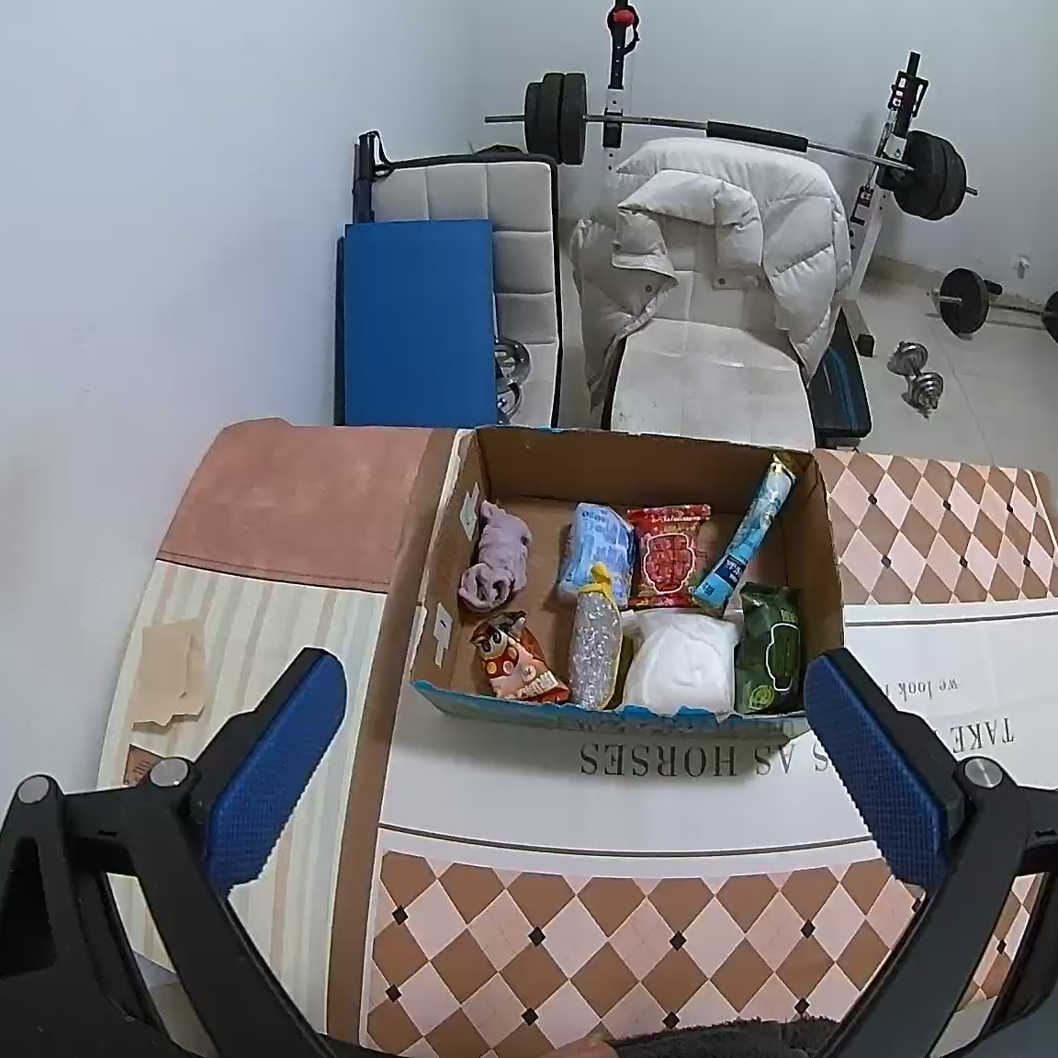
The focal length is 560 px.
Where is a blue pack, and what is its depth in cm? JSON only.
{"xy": [594, 549], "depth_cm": 52.6}
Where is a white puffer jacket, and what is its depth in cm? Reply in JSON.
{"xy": [728, 251], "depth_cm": 110.2}
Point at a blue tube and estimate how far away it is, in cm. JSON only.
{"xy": [753, 531], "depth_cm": 49.6}
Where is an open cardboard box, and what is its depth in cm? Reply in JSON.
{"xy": [817, 545], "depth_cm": 48.2}
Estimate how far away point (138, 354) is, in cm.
49.5
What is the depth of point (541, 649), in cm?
51.0
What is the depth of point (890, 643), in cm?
51.3
